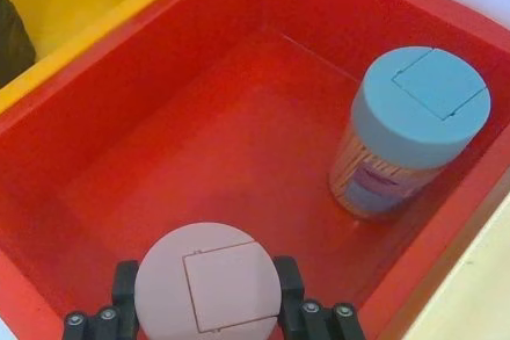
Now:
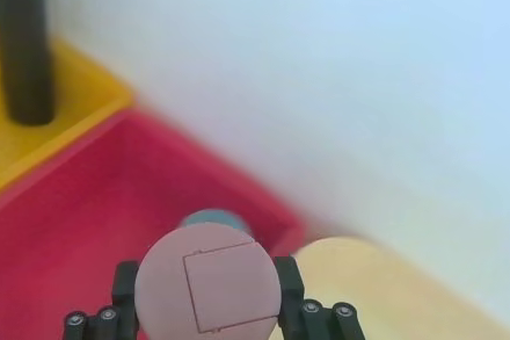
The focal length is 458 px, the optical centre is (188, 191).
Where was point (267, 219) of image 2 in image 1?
[499, 67]
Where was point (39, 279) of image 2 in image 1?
[157, 166]
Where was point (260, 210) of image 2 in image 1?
[487, 53]
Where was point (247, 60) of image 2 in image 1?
out of view
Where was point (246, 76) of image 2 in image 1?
out of view
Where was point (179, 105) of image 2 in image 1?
out of view
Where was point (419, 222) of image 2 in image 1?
out of view
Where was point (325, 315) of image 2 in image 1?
on the gripper
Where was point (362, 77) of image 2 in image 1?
out of view
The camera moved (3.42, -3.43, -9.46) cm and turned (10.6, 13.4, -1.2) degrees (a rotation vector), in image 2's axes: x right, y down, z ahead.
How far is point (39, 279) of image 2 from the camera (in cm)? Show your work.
Same point in image 1: (157, 166)
Lens distortion: small
With the camera's turn undone = (157, 166) rotated by (-10.6, -13.4, 1.2) degrees = (44, 250)
Disparity in y = 250 - 279 = -29 px
Pixels from centre = 250 - 191 = 59 px
Depth = (focal length * move down - pixels from centre * move ahead) / disparity = (458 * (-3.43) - 59 * (-9.46)) / (-29) = (-1570.94 - (-558.14)) / (-29) = -1012.8 / (-29) = 34.9 cm
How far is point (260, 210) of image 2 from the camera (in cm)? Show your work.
Same point in image 1: (487, 53)
Lens distortion: small
With the camera's turn undone = (487, 53) rotated by (-10.6, -13.4, 1.2) degrees = (347, 156)
Disparity in x = 347 - 260 = 87 px
Pixels from centre = 347 - 188 = 159 px
Depth = (focal length * move right - pixels from centre * move ahead) / disparity = (458 * 3.42 - 159 * (-9.46)) / 87 = (1566.36 - (-1504.14)) / 87 = 3070.5 / 87 = 35.3 cm
